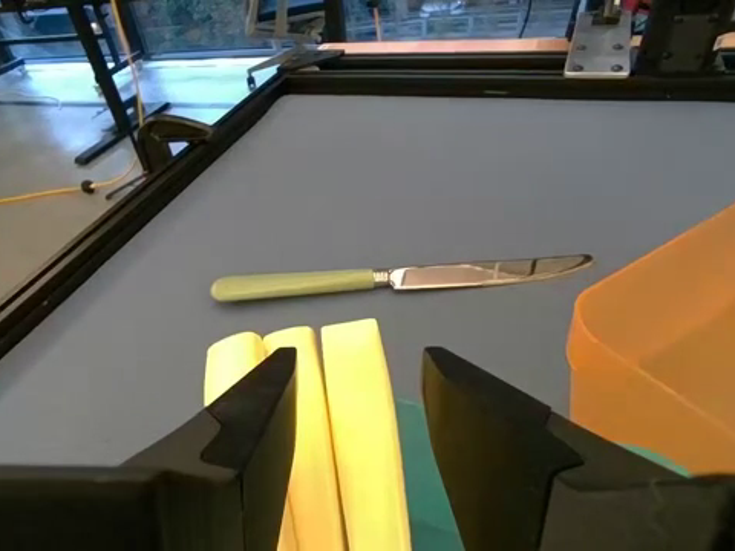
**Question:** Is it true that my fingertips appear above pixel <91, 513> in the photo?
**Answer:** Yes.

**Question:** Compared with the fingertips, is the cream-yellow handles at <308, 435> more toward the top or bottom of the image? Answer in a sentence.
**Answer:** The cream-yellow handles at <308, 435> is nearer the bottom of the image than the fingertips.

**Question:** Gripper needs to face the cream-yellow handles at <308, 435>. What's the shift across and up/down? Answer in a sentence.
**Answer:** Move 0.011 m to the left and 0.027 m down.

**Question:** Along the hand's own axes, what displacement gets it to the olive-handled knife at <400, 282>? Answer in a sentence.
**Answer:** The fingertips will meet the olive-handled knife at <400, 282> after a gripper-frame move of 0.039 m to the right, 0.041 m down and 0.167 m forward.

